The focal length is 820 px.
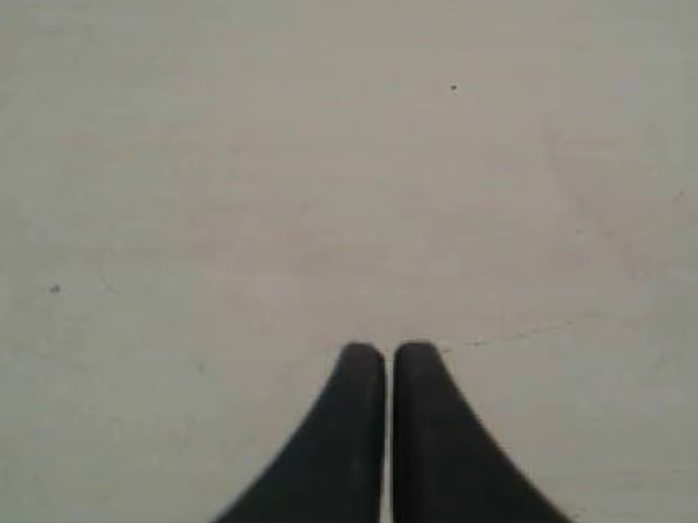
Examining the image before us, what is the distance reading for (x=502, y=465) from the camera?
3.37 inches

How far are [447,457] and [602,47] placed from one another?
0.533 metres

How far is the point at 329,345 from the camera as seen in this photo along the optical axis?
0.352m

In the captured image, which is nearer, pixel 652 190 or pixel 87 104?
pixel 652 190

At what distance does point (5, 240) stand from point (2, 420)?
11.1 centimetres

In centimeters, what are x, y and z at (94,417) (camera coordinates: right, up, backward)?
(-9.6, -5.8, -32.7)

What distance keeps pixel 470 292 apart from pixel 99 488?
17.2 cm

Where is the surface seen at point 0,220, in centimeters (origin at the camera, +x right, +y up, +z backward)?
(-17.1, 2.1, -41.9)

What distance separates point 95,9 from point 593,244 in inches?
16.23

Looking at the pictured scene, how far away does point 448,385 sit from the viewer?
0.101 metres

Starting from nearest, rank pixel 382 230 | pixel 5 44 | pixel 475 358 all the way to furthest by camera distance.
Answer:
pixel 475 358
pixel 382 230
pixel 5 44

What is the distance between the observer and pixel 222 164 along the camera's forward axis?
1.494ft

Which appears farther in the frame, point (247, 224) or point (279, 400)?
point (247, 224)

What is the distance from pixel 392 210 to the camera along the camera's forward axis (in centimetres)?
42.2

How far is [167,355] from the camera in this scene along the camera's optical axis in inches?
13.74

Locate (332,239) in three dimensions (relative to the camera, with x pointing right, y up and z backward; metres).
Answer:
(-0.008, 0.011, -0.405)

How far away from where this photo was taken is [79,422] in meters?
0.326

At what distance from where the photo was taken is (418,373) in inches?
4.22

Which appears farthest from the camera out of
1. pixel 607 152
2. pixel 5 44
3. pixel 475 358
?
pixel 5 44

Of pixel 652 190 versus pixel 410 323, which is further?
pixel 652 190

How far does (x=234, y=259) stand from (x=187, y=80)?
0.183m

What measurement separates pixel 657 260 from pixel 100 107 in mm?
331

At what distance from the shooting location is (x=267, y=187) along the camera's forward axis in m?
0.437
